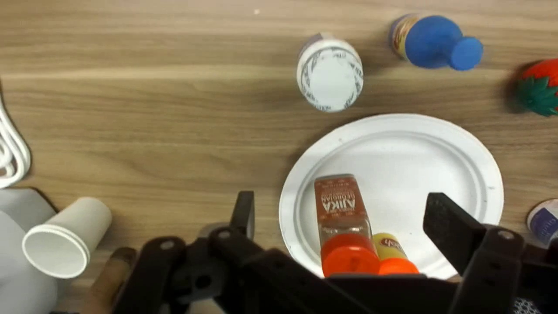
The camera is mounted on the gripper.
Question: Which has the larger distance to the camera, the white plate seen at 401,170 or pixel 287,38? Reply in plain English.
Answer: The white plate seen at 401,170 lies farther out.

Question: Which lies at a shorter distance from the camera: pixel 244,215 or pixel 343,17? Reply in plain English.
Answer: That would be pixel 244,215.

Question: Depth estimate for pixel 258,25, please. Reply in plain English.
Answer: Somewhere near 26.9 centimetres.

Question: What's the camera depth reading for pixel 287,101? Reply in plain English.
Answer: Looks like 29.6 centimetres.

